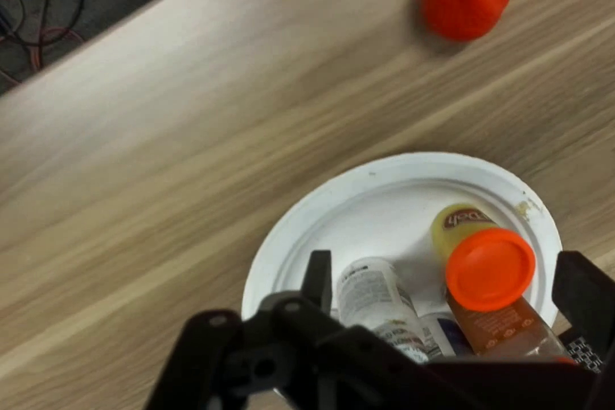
What is the distance between the camera and the small white bottle @ (372, 298)? Roughly is fine.
Answer: 0.24 m.
The orange lid @ (491, 262): how wide? Roughly is fine.
Answer: 0.05 m.
Report the depth value at the round white plate @ (365, 215). Roughly is fine.
Answer: 0.26 m.
